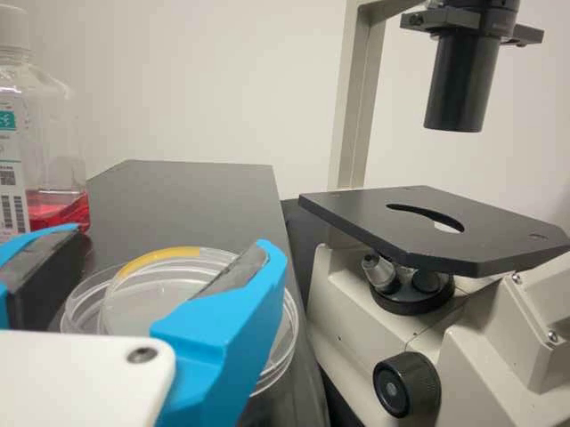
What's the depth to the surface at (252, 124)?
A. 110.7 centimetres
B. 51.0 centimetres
A. 110.7 centimetres

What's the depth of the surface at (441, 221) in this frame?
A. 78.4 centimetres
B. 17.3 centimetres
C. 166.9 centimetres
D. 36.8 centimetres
D. 36.8 centimetres

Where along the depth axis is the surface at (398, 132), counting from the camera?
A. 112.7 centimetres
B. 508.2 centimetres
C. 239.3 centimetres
A. 112.7 centimetres

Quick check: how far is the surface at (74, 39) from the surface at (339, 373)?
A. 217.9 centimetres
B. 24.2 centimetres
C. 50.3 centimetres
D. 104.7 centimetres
D. 104.7 centimetres

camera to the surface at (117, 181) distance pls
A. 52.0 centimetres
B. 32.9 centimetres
A. 52.0 centimetres

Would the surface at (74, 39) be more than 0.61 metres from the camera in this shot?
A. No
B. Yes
B. Yes

